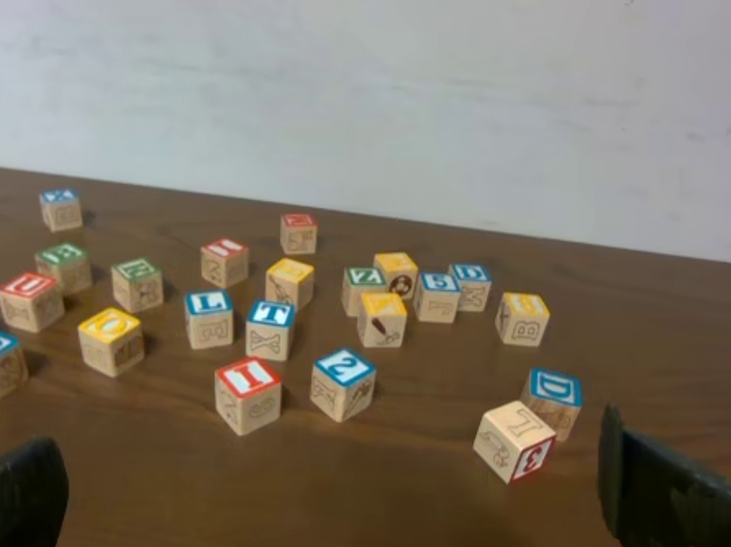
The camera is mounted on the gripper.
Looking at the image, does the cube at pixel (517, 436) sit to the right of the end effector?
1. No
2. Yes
2.
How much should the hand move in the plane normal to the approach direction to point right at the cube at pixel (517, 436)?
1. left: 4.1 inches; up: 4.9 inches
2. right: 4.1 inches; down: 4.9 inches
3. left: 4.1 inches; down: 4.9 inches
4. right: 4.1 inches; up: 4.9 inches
2.
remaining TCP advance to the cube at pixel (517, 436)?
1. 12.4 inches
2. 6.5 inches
2.
